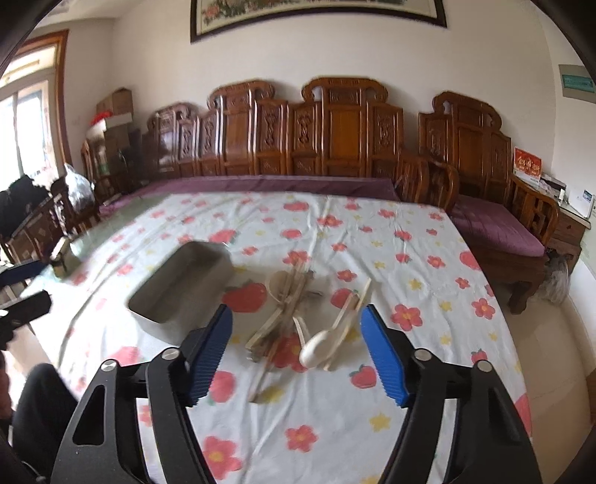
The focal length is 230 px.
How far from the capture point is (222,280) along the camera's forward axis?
39.8 cm

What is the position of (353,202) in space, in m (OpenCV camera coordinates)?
(0.179, -0.153, 0.699)

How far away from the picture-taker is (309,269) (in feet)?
1.437

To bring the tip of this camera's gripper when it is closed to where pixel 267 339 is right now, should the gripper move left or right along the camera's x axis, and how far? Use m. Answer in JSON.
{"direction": "left", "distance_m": 0.041}

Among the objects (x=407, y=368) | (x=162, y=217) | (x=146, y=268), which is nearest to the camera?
(x=407, y=368)

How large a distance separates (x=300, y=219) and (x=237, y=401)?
1.570 feet

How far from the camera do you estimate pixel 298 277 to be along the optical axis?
394mm

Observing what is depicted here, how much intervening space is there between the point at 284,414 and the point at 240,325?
15.4 cm

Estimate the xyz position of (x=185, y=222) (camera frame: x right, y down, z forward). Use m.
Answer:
(-0.343, -0.089, 0.645)

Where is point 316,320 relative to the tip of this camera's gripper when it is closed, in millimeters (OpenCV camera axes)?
(29, 68, 208)

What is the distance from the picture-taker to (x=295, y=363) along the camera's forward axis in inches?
10.85

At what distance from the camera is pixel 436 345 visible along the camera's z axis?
0.890 feet

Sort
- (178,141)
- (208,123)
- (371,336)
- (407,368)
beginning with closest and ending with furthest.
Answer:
1. (407,368)
2. (371,336)
3. (208,123)
4. (178,141)

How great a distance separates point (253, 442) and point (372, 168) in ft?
4.417

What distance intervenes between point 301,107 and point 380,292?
1.266 m

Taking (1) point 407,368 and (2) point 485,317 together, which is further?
(2) point 485,317

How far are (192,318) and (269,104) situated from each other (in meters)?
1.388

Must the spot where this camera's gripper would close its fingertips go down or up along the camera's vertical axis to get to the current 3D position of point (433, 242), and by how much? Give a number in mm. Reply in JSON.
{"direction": "up", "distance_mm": 57}

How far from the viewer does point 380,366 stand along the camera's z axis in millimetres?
87

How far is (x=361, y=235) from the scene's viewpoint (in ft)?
1.748

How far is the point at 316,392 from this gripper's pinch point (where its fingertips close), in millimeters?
176

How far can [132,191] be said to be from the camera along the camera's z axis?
1446 millimetres

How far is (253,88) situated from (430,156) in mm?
1184

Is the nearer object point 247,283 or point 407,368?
point 407,368

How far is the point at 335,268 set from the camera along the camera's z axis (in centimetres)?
43.7

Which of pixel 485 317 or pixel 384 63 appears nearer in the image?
pixel 485 317

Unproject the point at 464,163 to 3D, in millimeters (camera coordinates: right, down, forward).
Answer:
(1008, -529, 1032)
